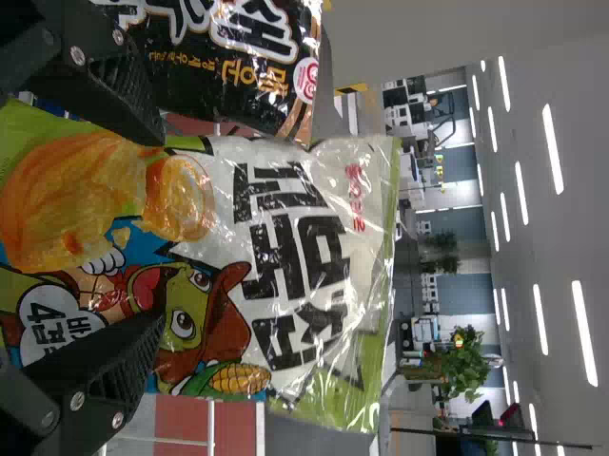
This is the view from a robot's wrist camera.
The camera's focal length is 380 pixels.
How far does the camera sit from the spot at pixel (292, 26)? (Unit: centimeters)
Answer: Approximately 20.6 centimeters
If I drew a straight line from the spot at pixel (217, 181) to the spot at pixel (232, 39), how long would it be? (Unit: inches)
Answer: Approximately 3.2 inches
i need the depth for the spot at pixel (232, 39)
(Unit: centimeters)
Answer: Approximately 19.5 centimeters
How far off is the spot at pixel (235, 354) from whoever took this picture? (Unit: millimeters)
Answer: Approximately 165 millimeters
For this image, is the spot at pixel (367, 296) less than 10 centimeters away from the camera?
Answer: No
